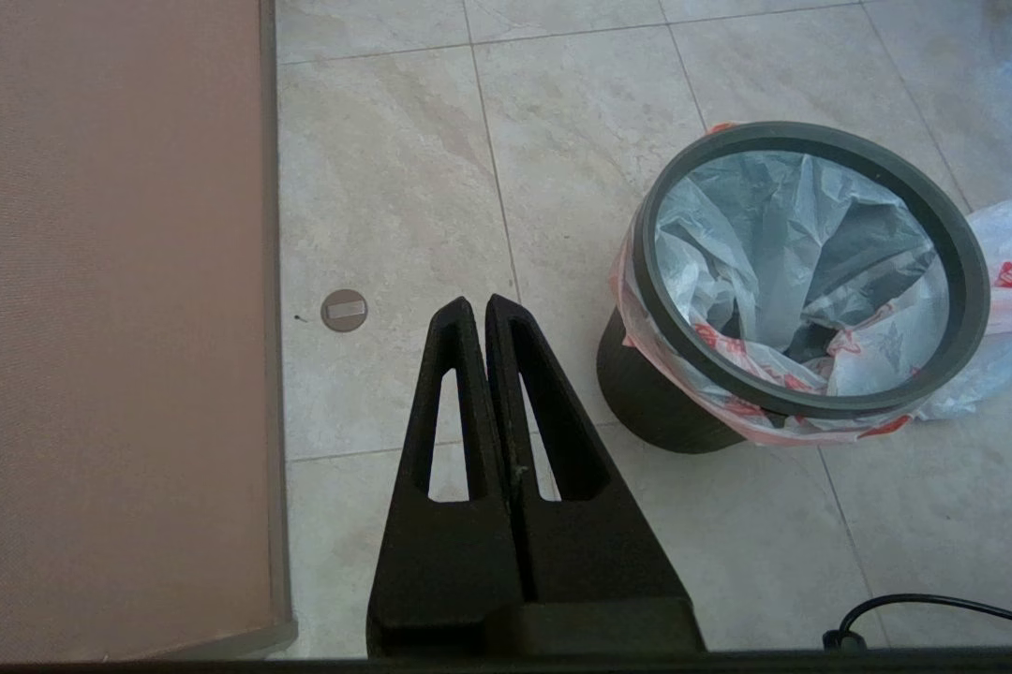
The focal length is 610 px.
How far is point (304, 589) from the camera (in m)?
0.642
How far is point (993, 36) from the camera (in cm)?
93.9
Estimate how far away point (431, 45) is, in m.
0.968
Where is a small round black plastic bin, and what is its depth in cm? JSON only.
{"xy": [664, 417], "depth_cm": 61.7}
